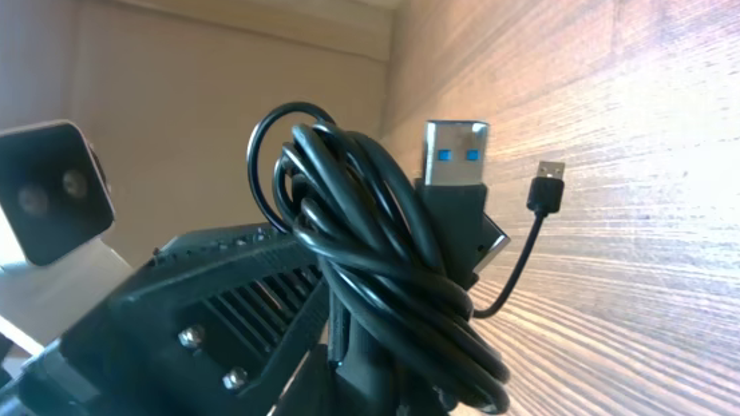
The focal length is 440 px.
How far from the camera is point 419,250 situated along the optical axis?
8.7cm

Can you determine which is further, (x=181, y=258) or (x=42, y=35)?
(x=42, y=35)

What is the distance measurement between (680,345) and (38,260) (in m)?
0.287

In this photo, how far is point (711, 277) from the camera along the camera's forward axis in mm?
218

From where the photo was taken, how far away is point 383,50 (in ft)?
2.890

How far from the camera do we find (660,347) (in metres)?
0.240

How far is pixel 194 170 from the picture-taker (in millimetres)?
831

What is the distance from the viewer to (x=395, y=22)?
87.9cm

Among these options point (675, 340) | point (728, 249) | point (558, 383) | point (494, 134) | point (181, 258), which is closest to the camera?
point (181, 258)

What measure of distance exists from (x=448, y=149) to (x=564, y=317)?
27.1cm

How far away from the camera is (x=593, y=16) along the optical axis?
0.322 metres

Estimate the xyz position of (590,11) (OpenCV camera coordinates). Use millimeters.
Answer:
(166, -148, 326)

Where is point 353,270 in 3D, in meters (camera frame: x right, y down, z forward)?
(-0.003, 0.012, 0.084)

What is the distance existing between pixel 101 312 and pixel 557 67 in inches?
14.14

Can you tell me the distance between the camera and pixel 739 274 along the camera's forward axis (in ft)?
0.675

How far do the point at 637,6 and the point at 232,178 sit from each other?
718mm

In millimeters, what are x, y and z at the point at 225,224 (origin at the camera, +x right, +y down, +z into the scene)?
(-283, 31, 844)

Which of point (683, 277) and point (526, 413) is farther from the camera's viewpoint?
point (526, 413)

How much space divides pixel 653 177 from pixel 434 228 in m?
0.227

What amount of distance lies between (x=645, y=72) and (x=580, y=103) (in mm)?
57

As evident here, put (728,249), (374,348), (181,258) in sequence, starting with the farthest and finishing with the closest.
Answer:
(728,249) > (181,258) > (374,348)

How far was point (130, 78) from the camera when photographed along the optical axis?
81.4cm

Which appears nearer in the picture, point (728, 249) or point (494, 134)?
point (728, 249)
